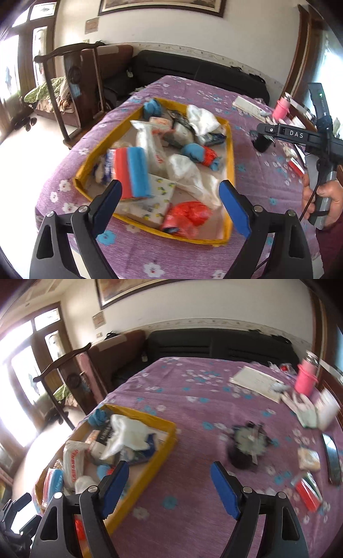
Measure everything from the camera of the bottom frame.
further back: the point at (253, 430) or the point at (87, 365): the point at (87, 365)
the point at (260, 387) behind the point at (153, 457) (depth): 15.8 centimeters
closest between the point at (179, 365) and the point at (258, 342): the point at (179, 365)
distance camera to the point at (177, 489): 20.0 centimeters
